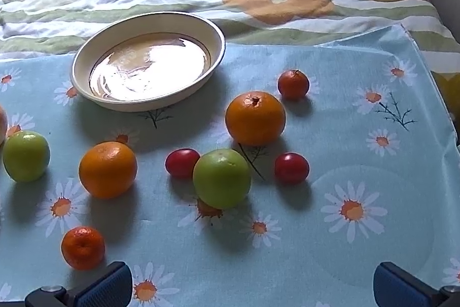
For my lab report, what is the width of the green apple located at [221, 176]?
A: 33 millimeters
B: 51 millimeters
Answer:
B
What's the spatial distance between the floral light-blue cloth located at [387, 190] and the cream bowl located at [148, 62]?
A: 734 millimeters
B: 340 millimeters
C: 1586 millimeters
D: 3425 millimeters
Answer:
B
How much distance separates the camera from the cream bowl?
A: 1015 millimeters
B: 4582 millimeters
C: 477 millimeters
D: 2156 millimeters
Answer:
C
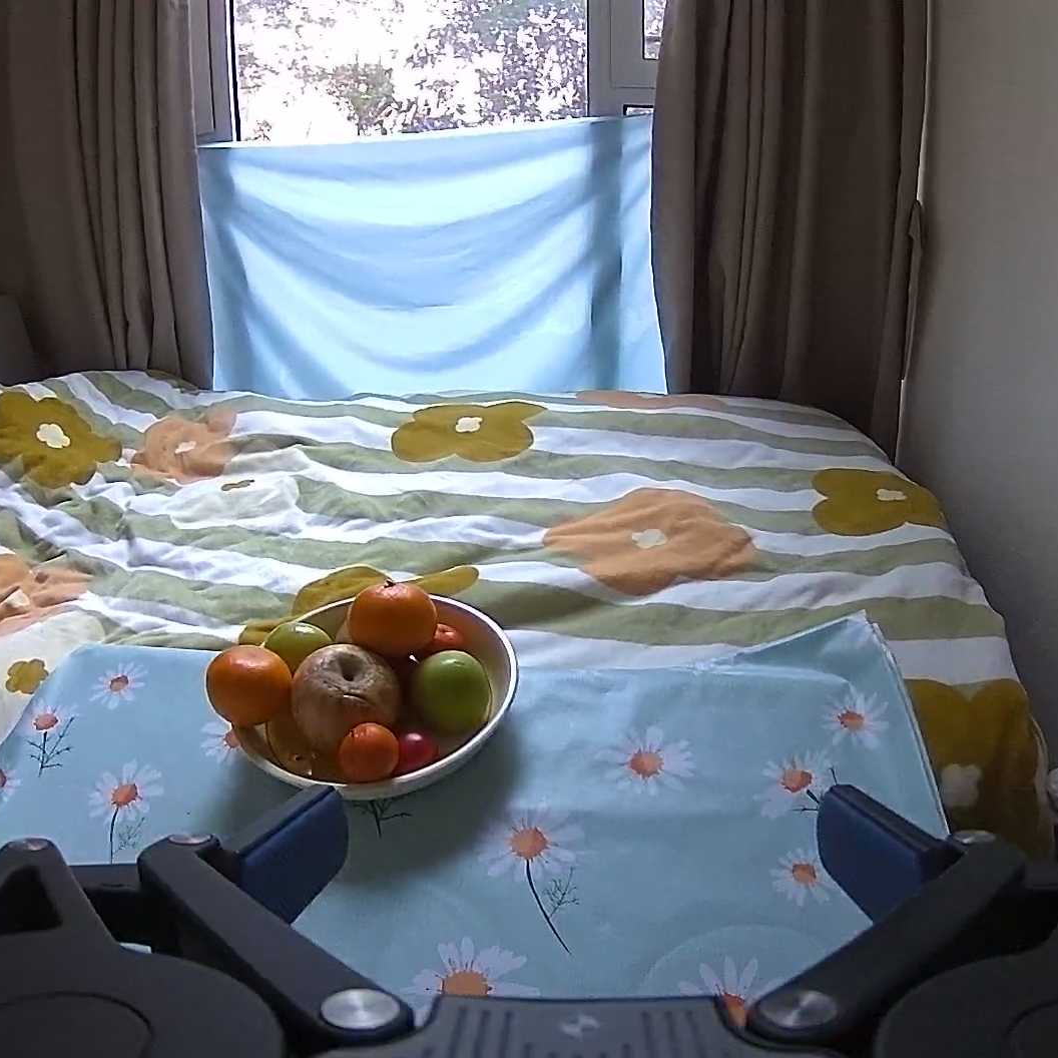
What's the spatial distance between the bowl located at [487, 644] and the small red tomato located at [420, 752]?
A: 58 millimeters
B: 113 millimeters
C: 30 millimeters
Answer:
B
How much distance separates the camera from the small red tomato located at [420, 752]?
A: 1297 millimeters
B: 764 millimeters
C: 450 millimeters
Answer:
C
